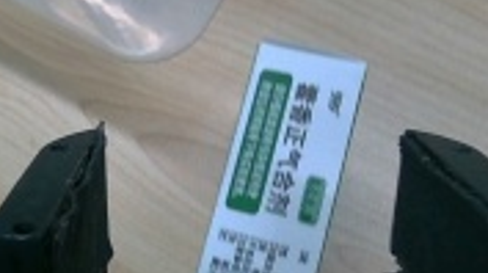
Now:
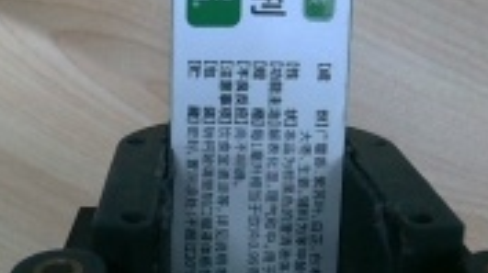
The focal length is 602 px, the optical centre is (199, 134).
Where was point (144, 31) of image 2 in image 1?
[221, 137]
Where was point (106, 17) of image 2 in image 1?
[186, 123]
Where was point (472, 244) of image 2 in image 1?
out of view
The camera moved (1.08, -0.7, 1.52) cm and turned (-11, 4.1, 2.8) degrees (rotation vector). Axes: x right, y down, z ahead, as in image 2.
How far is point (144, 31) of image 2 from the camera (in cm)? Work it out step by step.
Same point in image 1: (221, 137)
Lens distortion: small
Without the rotation = (221, 137) rotated by (11, -4.1, -2.8) degrees = (175, 20)
Shift in x = 175 - 144 = 31 px
Pixels from centre = 175 - 199 = -24 px
Depth = (focal length * move right - pixels from centre * move ahead) / shift = (602 * 1.08 - (-24) * 1.52) / 31 = (650.16 - (-36.48)) / 31 = 686.64 / 31 = 22.1 cm
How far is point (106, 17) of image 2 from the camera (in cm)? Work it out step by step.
Same point in image 1: (186, 123)
Lens distortion: small
Without the rotation = (186, 123) rotated by (11, -4.1, -2.8) degrees = (138, 7)
Shift in x = 138 - 106 = 32 px
Pixels from centre = 138 - 199 = -61 px
Depth = (focal length * move right - pixels from centre * move ahead) / shift = (602 * 1.08 - (-61) * 1.52) / 32 = (650.16 - (-92.72)) / 32 = 742.88 / 32 = 23.2 cm
